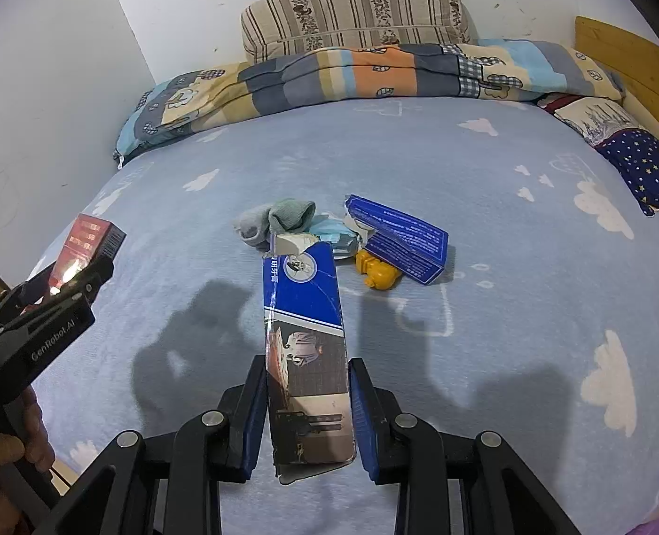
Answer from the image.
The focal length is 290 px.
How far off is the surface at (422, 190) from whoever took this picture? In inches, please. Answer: 14.0 in
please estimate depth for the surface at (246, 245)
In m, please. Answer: 0.339 m
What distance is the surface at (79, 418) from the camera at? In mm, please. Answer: 202 mm
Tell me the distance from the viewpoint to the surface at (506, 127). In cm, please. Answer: 48.3 cm
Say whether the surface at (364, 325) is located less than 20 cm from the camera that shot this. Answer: no
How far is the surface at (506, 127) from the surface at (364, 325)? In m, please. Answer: 0.555 m
